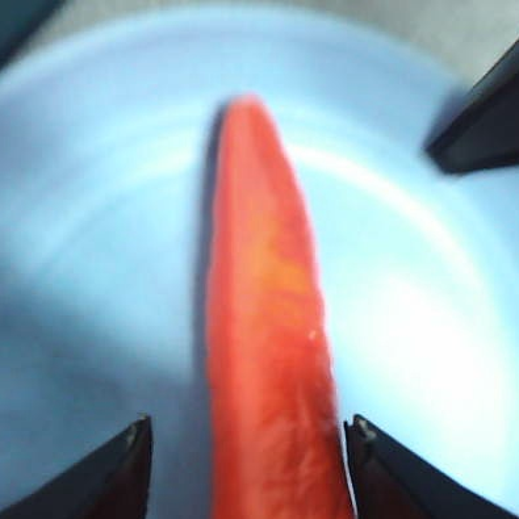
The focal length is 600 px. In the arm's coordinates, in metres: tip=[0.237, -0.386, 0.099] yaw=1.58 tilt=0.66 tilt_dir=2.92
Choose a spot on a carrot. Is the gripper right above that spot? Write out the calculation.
Carrot: pixel (268, 330)
Where the gripper would land: (244, 440)
Offset right in the picture ≈ 0.007 m
Offset up in the picture ≈ 0.028 m
Picture right, in the arm's axes = (cos(yaw), sin(yaw)) = (cos(1.58), sin(1.58)) = (-0.009, 1.000)
Picture up, in the arm's axes = (-sin(yaw), cos(yaw)) = (-1.000, -0.009)
Move = offset right * picture right + offset up * picture up = 0.007 * (-0.009, 1.000) + 0.028 * (-1.000, -0.009) = (-0.028, 0.007) m
Target = tip + move = (0.237, -0.386) + (-0.028, 0.007) = (0.209, -0.379) m
Distance to move = sqrt((-0.028)^2 + 0.007^2) = 0.029 m
Lined up (within 0.02 m)? 0.029 >= 0.02, so no
